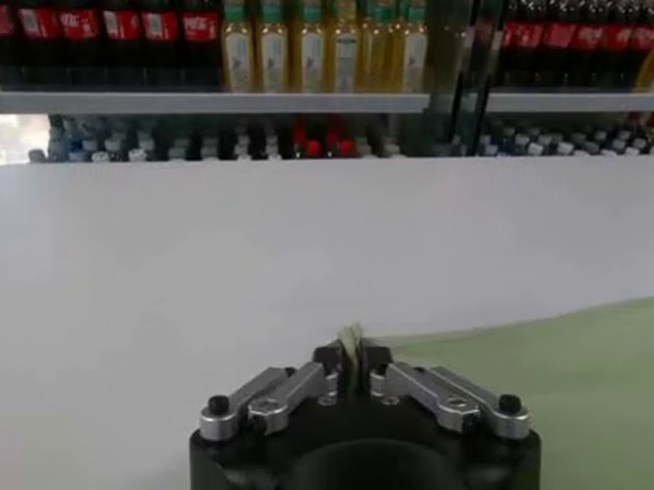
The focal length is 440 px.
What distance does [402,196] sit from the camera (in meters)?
0.379

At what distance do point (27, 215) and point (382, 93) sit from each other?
2.490ft

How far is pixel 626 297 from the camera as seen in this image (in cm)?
28.1

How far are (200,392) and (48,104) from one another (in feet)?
2.782

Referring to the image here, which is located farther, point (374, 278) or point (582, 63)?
point (582, 63)

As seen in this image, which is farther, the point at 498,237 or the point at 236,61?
the point at 236,61

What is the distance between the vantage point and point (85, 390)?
0.201 metres

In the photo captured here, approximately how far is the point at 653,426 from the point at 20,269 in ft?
1.164

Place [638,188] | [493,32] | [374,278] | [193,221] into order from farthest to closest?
[493,32]
[638,188]
[193,221]
[374,278]

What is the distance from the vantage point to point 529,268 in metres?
0.302

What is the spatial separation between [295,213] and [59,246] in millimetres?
166

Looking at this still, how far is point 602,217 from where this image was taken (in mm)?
366

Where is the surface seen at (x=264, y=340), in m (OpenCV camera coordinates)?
(-0.034, 0.051, 0.234)

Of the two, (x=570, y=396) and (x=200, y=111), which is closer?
(x=570, y=396)

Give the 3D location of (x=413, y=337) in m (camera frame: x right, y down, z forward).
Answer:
(0.048, 0.051, 0.241)

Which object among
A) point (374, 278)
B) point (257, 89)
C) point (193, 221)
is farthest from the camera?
point (257, 89)

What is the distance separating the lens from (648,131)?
1.238 meters

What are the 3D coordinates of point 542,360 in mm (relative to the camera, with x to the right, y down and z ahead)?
(114, 61, 231)

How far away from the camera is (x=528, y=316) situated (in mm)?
262

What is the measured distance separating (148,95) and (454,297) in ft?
2.543

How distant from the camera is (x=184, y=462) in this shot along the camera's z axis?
176 millimetres

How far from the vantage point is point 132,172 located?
39.1cm

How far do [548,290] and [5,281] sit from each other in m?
0.337
